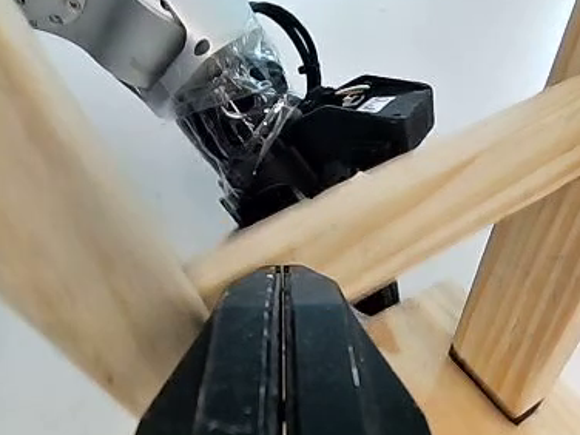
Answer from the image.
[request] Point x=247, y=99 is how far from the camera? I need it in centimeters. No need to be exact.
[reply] 21 cm
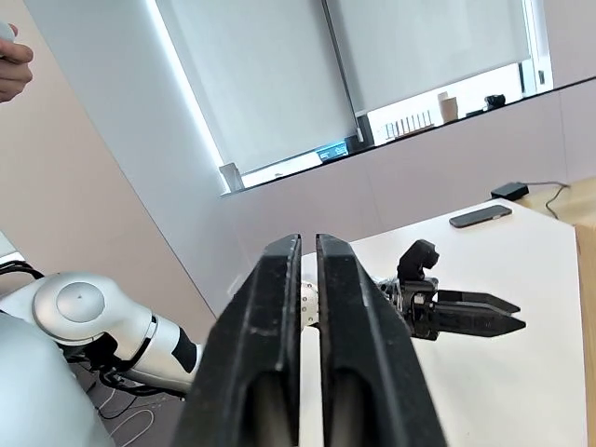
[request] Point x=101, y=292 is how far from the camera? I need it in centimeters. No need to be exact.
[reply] 30 cm
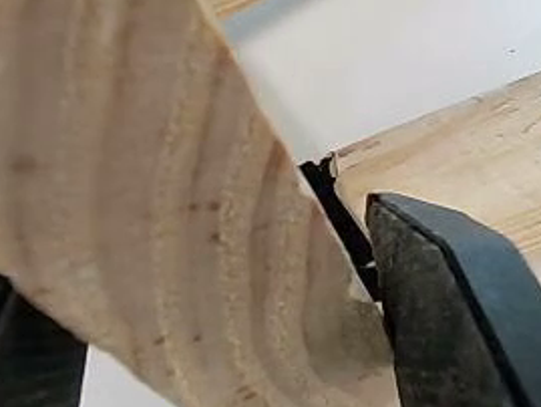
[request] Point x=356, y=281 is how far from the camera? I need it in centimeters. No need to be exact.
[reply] 8 cm
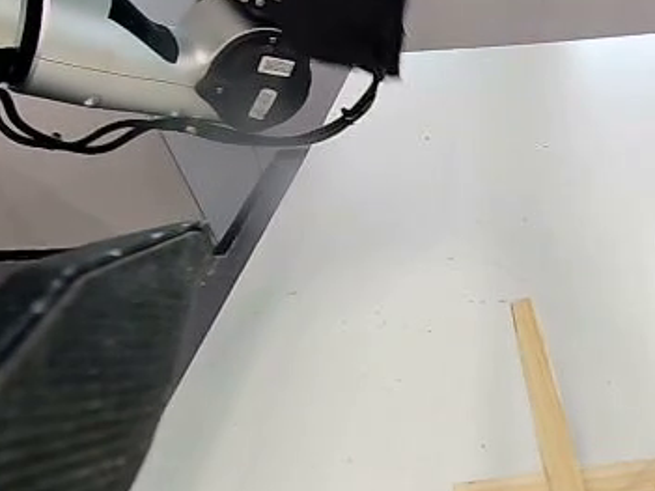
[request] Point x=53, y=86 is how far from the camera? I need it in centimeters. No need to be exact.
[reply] 34 cm
